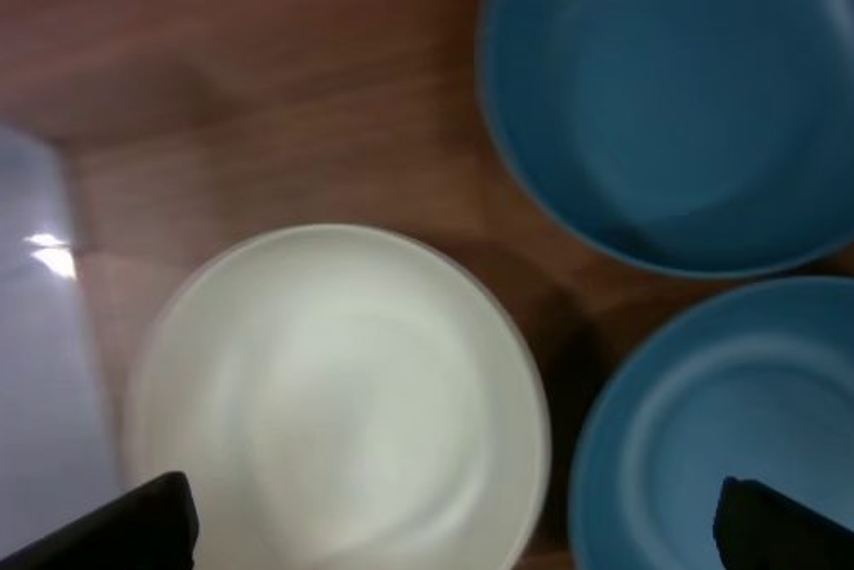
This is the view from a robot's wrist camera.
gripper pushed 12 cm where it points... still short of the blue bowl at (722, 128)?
Yes

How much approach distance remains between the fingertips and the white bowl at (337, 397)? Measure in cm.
Approximately 18.6 cm.

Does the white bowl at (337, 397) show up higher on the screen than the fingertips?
Yes.

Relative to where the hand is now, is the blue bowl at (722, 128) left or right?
My answer: right.

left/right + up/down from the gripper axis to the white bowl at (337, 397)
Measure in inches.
The gripper should go 3.0 in left and 4.2 in down.

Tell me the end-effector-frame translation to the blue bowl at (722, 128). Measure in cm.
Using the gripper's own axes, the move from the fingertips to the blue bowl at (722, 128) is 13.1 cm right, 3.5 cm up and 22.6 cm forward.

